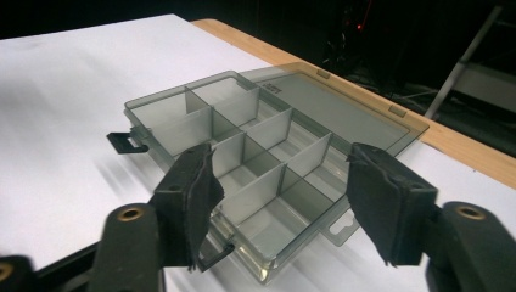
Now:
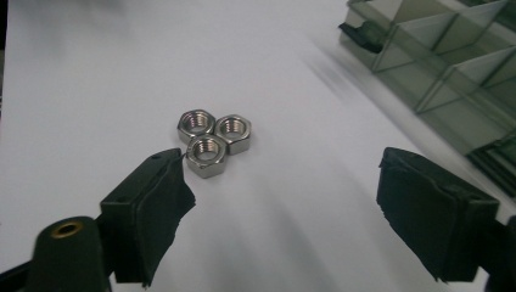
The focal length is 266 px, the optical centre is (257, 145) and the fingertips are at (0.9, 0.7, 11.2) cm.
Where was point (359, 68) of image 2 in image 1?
[147, 162]
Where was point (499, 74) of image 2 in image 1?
[248, 151]
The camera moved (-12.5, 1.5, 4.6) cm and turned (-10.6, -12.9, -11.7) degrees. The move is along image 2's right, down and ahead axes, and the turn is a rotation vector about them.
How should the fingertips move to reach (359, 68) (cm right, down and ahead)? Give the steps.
In image 1: (147, 162)
Lens distortion: small
Without the rotation = (147, 162) rotated by (10.6, 12.9, 11.7) degrees = (215, 98)
Disparity in x = 215 - 359 = -144 px
Pixels from centre = 215 - 257 = -42 px
Depth = (focal length × move right - pixels from centre × move ahead) / disparity = (266 × (-12.5) - (-42) × 4.6) / (-144) = (-3325 - (-193.2)) / (-144) = -3131.8 / (-144) = 21.7 cm
Right of the camera = (x - centre x) × depth / focal length = (359 - 257) × 21.7 / 266 = 8.3 cm
Down from the camera = (y - centre y) × depth / focal length = (68 - 145) × 21.7 / 266 = -6.3 cm
From the fingertips = (right, down, depth) - fingertips = (8.3, -6.3, 21.7) - (0.9, 0.7, 11.2) = (7.4, -7.0, 10.5) cm
Between the fingers? no
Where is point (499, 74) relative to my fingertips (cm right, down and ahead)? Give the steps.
In image 1: (248, 151)
Lens distortion: small
Without the rotation = (248, 151) rotated by (10.6, 12.9, 11.7) degrees = (313, 105)
Disparity in x = 313 - 499 = -186 px
Pixels from centre = 313 - 257 = 56 px
Depth = (focal length × move right - pixels from centre × move ahead) / disparity = (266 × (-12.5) - 56 × 4.6) / (-186) = (-3325 - 257.6) / (-186) = -3582.6 / (-186) = 19.3 cm
Right of the camera ≈ 17.8 cm
Down from the camera ≈ -5.2 cm
From the fingertips = (right, down, depth) - fingertips = (17.8, -5.2, 19.3) - (0.9, 0.7, 11.2) = (16.9, -5.9, 8.1) cm
Between the fingers? no
